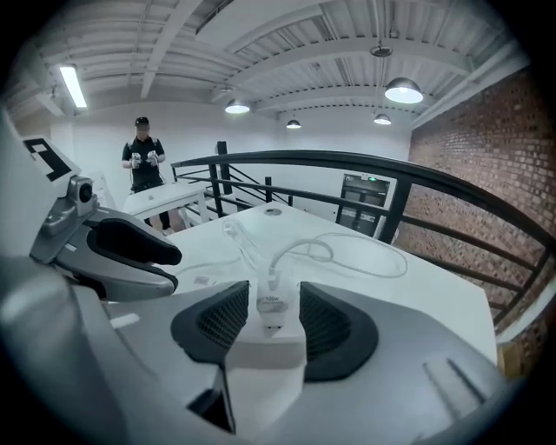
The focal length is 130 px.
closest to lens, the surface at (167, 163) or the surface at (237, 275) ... surface at (237, 275)
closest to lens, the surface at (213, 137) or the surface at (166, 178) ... surface at (166, 178)
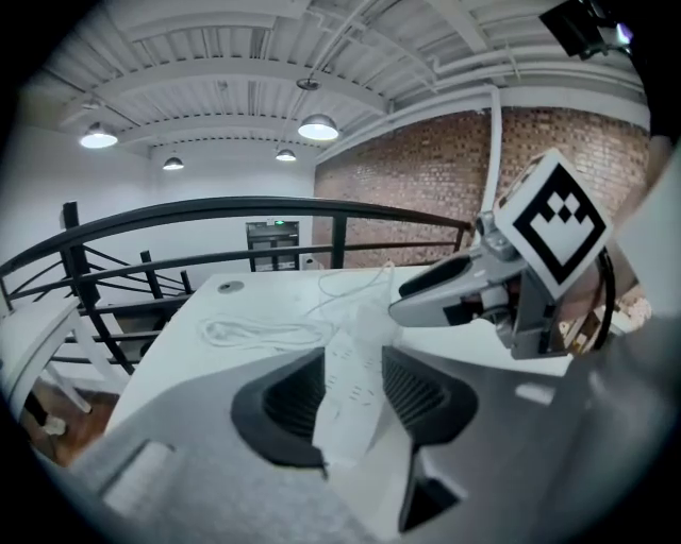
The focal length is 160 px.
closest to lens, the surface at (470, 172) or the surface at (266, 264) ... surface at (470, 172)
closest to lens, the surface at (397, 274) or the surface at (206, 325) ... surface at (206, 325)
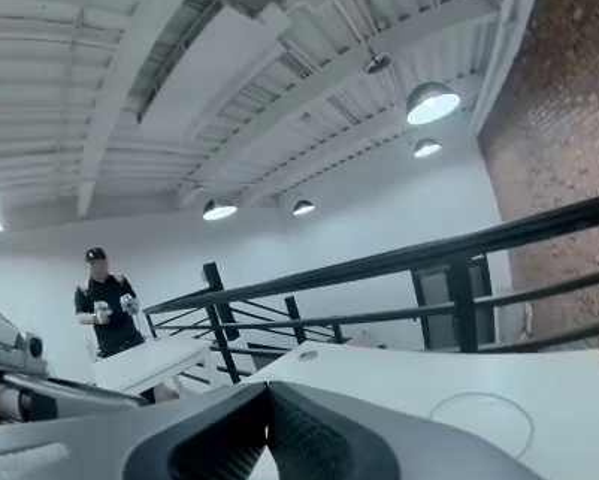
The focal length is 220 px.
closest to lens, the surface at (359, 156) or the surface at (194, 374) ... surface at (194, 374)
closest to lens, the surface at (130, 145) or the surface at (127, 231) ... surface at (130, 145)
